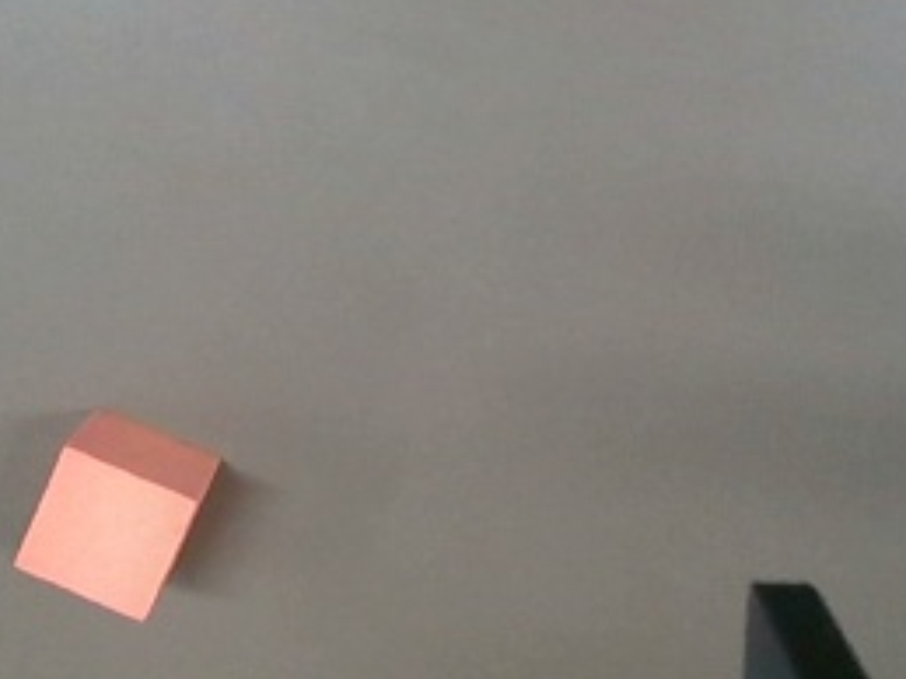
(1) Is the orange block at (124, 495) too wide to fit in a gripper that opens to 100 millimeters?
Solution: No.
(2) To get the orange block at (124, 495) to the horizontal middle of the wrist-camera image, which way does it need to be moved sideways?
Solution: right
